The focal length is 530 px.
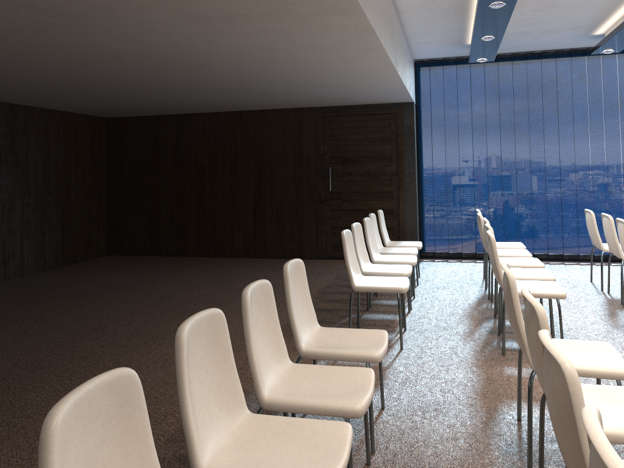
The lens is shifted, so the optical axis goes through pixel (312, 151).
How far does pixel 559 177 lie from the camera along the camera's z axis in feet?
26.0

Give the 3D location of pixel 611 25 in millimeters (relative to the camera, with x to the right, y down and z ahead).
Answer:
(3730, -1572, 6650)

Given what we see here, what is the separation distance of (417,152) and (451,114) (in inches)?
31.1

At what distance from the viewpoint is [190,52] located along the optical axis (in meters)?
4.65

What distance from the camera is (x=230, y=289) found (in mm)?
6465

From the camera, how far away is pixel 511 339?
4360 millimetres

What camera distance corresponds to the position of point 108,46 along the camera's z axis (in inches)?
172

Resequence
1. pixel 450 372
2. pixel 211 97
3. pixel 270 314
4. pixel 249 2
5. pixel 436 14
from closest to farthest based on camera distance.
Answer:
pixel 270 314 < pixel 249 2 < pixel 450 372 < pixel 436 14 < pixel 211 97

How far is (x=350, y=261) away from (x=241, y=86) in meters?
2.80

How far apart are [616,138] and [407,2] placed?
4.28 meters

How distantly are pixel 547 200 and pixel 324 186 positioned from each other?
337 centimetres

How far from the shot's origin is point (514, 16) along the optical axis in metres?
6.17

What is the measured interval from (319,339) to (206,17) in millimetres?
2191

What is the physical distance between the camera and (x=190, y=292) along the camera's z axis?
6344 millimetres

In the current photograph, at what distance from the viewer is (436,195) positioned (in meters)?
8.34

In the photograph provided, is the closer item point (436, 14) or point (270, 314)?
point (270, 314)

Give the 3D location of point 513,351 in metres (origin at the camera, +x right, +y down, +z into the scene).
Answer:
(1.54, 1.53, 4.08)

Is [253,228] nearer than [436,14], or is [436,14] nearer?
[436,14]

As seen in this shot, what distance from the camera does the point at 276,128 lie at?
8.81 metres

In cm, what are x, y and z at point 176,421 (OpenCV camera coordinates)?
(-77, 153, 303)

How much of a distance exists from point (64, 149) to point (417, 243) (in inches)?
225

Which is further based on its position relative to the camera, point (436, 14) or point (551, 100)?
point (551, 100)

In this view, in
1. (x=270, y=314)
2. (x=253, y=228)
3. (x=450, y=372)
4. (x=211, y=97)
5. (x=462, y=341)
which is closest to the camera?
(x=270, y=314)
